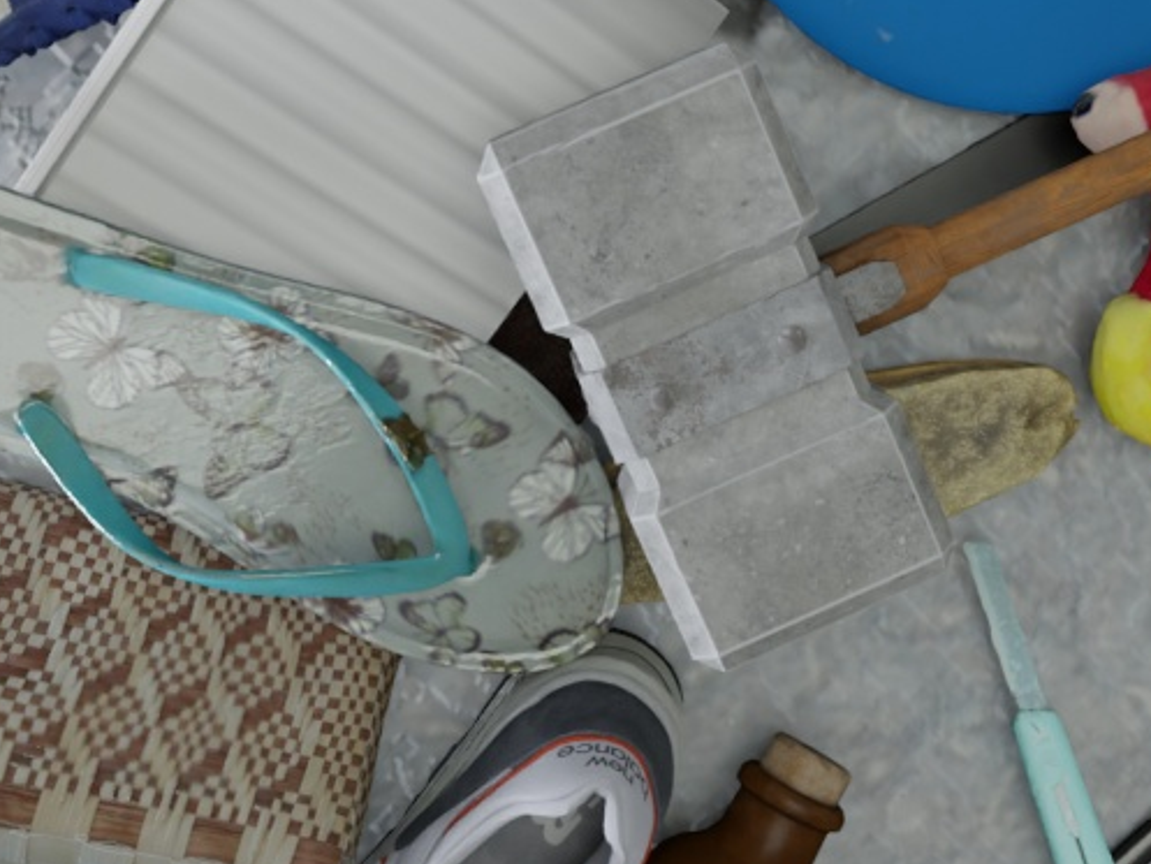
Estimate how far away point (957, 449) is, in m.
0.682
